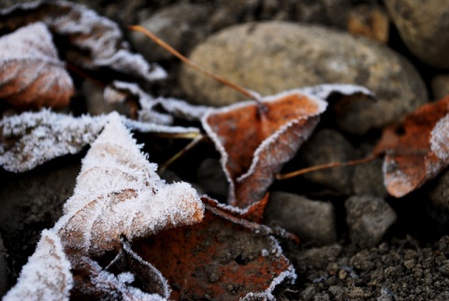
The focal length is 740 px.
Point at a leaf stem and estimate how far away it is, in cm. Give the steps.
Position in the image: (195, 64)
Edges: (128, 26), (259, 102)
Apparent size = √((259 - 128)² + (102 - 26)²) = 151 px
Real size ≈ 5.3 cm
Depth = focal length × real size / apparent size = 740 × 5.3 / 151 = 26.0 cm
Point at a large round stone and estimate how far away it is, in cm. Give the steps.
Position in the image: (305, 66)
Edges: (191, 55), (425, 87)
Apparent size = √((425 - 191)² + (87 - 55)²) = 236 px
Real size ≈ 8.8 cm
Depth = focal length × real size / apparent size = 740 × 8.8 / 236 = 27.6 cm
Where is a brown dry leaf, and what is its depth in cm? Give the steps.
Position in the image: (266, 136)
Edges: (224, 169), (350, 85)
Apparent size = √((350 - 224)² + (169 - 85)²) = 151 px
Real size ≈ 5.1 cm
Depth = focal length × real size / apparent size = 740 × 5.1 / 151 = 25.0 cm
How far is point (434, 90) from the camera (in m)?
0.28
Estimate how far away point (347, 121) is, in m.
0.27
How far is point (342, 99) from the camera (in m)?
0.26
